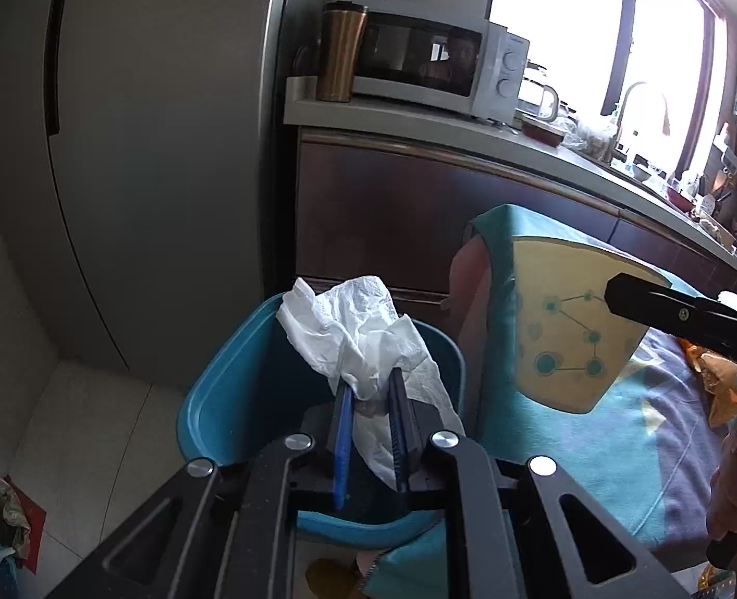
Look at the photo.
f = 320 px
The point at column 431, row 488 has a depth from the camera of 0.07m.
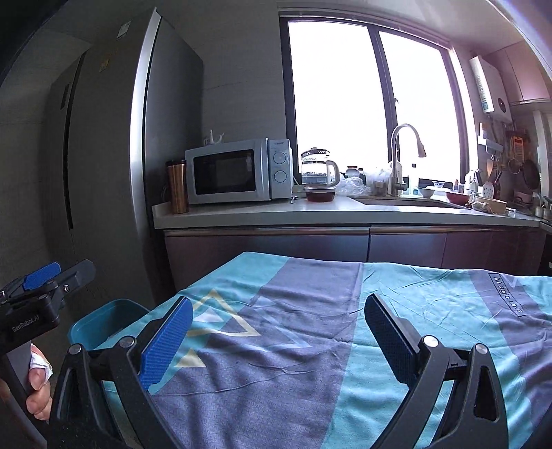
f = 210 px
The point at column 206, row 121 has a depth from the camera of 1.08m.
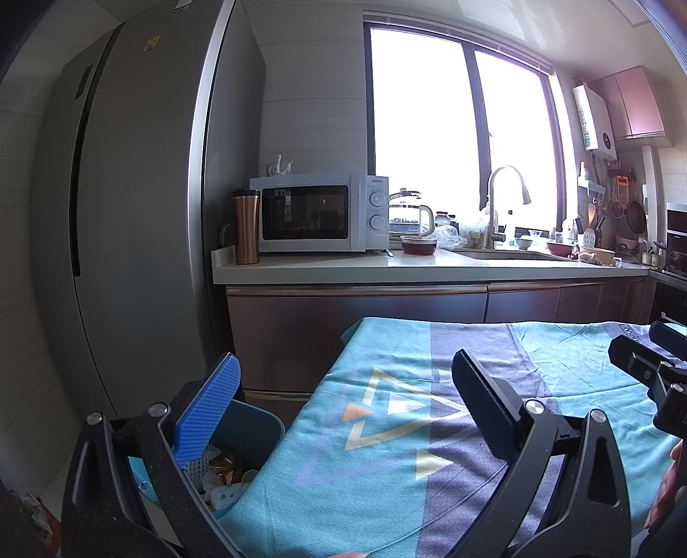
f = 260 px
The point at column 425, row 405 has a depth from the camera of 0.26m.
